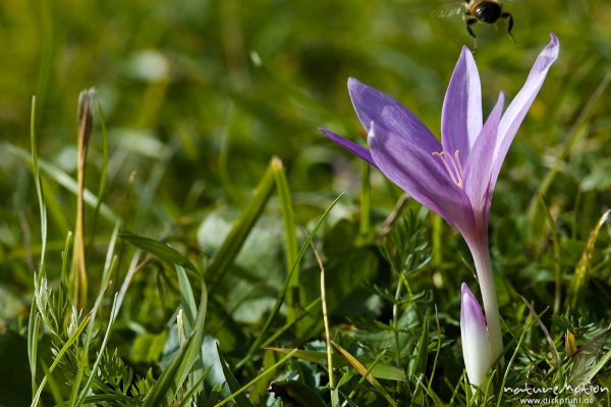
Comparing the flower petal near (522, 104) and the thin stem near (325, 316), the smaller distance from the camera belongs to the flower petal.
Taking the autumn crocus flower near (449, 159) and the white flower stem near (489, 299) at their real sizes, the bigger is the autumn crocus flower.
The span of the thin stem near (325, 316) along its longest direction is 1.4 inches.
